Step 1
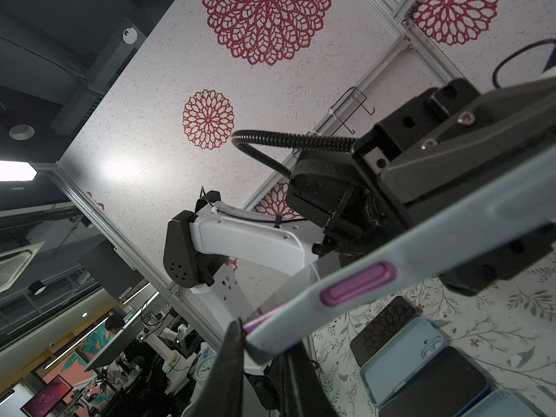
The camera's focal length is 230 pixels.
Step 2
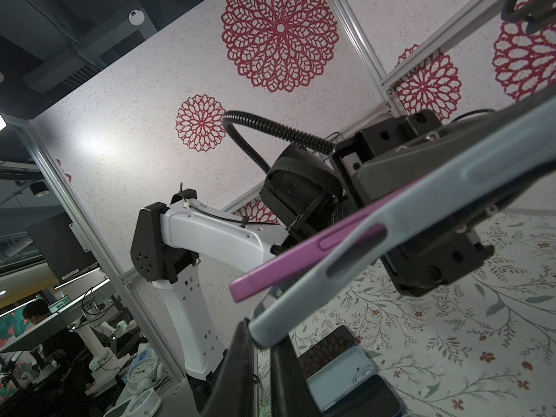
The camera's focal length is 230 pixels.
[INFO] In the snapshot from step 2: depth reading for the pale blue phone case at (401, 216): 7.3 cm
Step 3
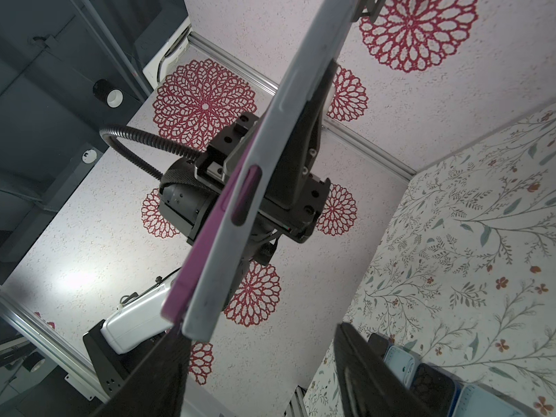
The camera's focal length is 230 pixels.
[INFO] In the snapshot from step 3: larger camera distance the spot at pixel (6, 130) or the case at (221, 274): the spot at pixel (6, 130)
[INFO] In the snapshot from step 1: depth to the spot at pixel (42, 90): 195.7 cm
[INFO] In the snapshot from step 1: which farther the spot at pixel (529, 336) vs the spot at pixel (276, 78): the spot at pixel (276, 78)
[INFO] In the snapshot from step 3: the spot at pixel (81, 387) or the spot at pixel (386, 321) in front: the spot at pixel (386, 321)
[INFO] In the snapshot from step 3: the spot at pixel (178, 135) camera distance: 81.6 cm
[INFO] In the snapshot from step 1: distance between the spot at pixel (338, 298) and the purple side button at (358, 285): 0.7 cm
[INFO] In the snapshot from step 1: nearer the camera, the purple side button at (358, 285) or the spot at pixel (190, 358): the purple side button at (358, 285)
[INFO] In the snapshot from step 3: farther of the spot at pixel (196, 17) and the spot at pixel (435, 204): the spot at pixel (196, 17)
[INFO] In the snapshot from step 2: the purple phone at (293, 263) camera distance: 8.1 cm
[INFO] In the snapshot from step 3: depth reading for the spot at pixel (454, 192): 54.0 cm
